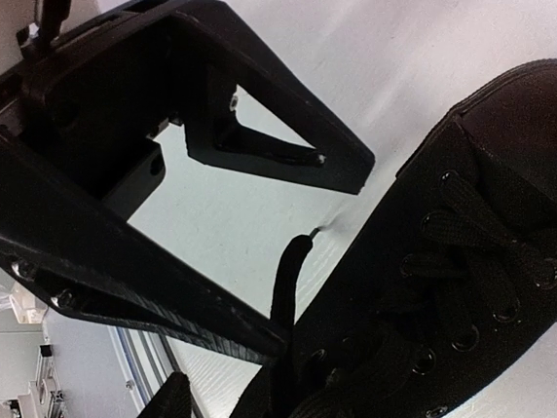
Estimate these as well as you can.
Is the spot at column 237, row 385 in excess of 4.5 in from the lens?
Yep
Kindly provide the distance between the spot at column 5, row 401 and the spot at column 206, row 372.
Approximately 93.8 cm
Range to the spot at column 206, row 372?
Approximately 24.3 cm
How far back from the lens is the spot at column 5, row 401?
Approximately 63.4 cm
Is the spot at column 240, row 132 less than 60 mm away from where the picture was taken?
Nope
